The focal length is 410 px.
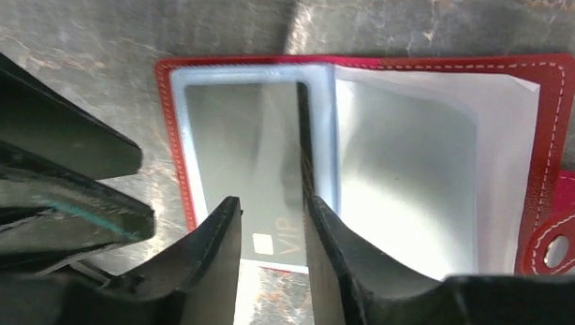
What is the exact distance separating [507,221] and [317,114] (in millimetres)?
77

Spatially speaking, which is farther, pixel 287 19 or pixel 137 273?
pixel 287 19

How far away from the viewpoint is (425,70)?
0.139 metres

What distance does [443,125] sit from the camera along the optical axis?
13.8cm

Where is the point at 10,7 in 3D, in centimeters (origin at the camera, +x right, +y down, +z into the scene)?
(-14.5, -8.1, 20.5)

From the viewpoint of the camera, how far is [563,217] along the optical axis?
0.134 meters

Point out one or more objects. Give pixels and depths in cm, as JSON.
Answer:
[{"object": "card holder", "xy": [552, 110], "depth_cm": 13.0}, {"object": "shiny card marked VIP", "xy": [243, 147], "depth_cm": 17.0}]

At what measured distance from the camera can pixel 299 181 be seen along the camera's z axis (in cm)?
16.8

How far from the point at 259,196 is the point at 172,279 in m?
0.102

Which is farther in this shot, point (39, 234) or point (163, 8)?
point (163, 8)

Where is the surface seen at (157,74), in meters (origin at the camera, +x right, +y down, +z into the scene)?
(-0.060, -0.041, 0.186)

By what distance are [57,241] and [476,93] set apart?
0.468 feet

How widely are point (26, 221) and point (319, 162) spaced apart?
3.97 inches

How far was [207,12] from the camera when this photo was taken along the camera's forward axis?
0.165 m

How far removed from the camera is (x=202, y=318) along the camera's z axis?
0.223 feet

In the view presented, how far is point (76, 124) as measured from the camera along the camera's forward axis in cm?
14.7

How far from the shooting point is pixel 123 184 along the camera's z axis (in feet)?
0.740

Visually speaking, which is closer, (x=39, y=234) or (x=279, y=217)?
(x=39, y=234)
